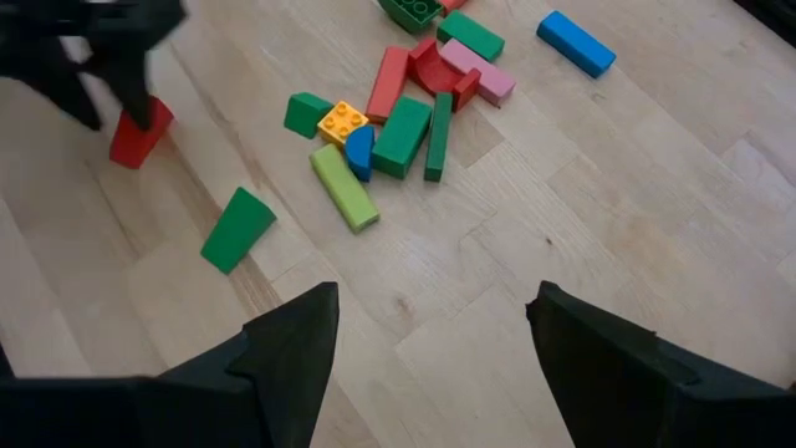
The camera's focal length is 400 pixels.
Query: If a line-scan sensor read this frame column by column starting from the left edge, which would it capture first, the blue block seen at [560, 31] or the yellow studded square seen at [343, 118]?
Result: the yellow studded square
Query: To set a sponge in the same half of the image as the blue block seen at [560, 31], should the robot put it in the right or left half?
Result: right
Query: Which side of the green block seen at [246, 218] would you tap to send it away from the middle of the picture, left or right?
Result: right
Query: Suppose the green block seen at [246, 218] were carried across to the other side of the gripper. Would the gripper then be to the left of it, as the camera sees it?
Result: yes
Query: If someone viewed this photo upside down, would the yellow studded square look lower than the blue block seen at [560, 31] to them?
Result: no
